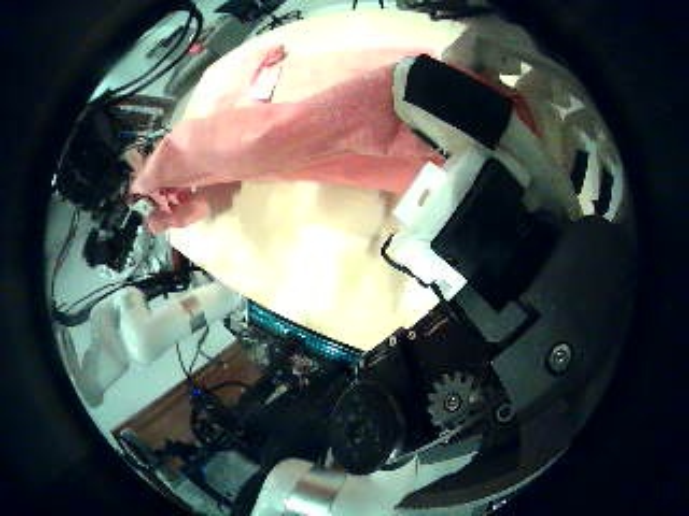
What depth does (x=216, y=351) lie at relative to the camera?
3.978 ft

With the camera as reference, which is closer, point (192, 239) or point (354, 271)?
point (354, 271)

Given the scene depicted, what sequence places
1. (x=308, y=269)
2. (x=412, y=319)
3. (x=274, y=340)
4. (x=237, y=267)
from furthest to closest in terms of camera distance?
(x=274, y=340)
(x=237, y=267)
(x=308, y=269)
(x=412, y=319)

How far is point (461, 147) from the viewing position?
15.0 cm

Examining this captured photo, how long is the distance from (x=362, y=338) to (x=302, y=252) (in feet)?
0.572

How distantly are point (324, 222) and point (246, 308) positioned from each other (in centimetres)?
34.4

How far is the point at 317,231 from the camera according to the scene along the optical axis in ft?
0.783

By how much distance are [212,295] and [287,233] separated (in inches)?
10.61

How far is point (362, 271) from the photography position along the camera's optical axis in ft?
0.750

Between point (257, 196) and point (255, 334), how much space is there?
397 mm

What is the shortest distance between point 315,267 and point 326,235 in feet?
0.180

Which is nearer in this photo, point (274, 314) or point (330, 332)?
point (330, 332)

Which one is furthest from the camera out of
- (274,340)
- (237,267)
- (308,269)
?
(274,340)

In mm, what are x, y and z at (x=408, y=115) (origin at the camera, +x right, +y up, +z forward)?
(91, 185, 162)

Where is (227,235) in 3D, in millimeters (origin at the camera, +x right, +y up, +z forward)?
(-246, 40, 309)

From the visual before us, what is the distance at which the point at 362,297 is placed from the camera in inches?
9.31

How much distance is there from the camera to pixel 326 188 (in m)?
0.221

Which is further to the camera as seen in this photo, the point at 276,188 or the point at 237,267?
the point at 237,267

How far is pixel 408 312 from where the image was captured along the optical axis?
218 millimetres

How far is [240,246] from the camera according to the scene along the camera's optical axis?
11.82 inches

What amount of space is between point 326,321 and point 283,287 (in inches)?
3.89

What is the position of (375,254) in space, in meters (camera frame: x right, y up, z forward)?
(0.049, -0.001, 0.218)

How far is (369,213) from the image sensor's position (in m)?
0.209
